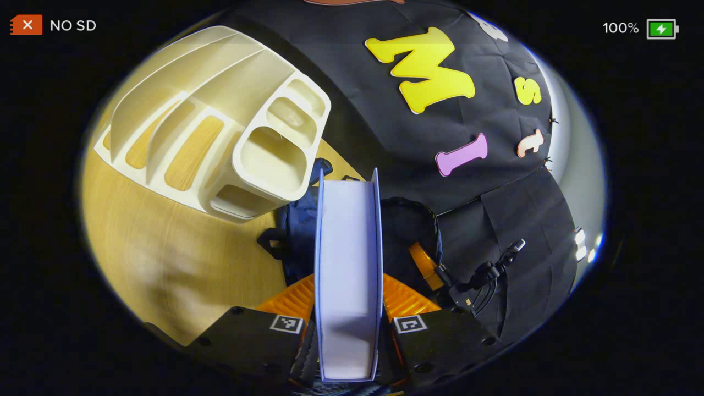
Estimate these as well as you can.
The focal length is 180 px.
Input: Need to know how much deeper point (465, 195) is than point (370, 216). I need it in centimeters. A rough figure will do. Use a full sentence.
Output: Relative to the camera, point (465, 195) is deeper than point (370, 216) by 81cm.
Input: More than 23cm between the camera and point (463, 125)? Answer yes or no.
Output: yes
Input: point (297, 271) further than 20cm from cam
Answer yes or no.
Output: yes
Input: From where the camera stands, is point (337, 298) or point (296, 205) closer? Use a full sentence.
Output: Between point (337, 298) and point (296, 205), the one closer to the camera is point (337, 298).
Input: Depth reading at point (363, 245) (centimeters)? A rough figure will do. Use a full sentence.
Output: From the viewpoint of this photo, point (363, 245) is 10cm away.
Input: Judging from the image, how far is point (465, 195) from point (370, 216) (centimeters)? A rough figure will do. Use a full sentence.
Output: Between point (465, 195) and point (370, 216), the distance is 107cm.
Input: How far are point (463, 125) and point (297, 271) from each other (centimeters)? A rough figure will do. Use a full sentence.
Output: As the crow flies, point (463, 125) to point (297, 271) is 77cm.
